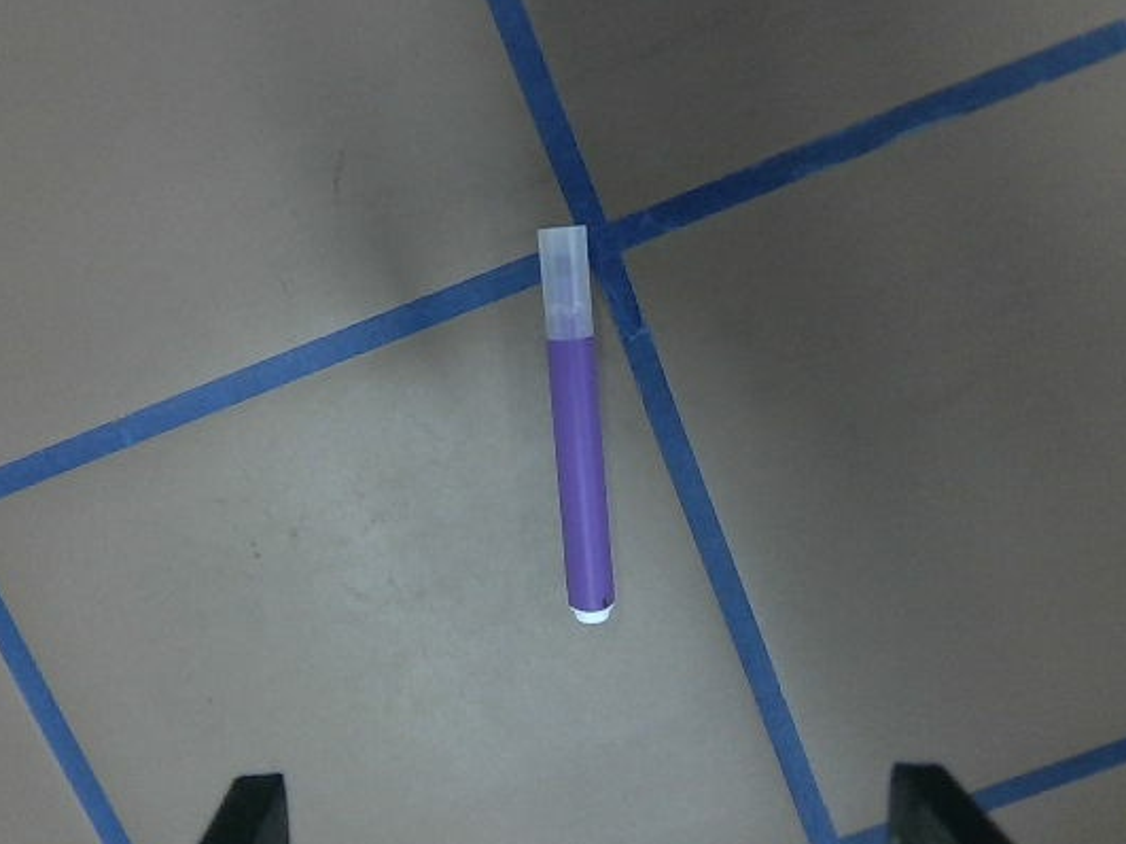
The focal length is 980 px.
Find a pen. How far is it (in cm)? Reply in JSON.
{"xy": [573, 380], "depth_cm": 31.7}
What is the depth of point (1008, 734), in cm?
35.3
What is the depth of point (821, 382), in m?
0.33
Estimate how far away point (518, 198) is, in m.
0.32
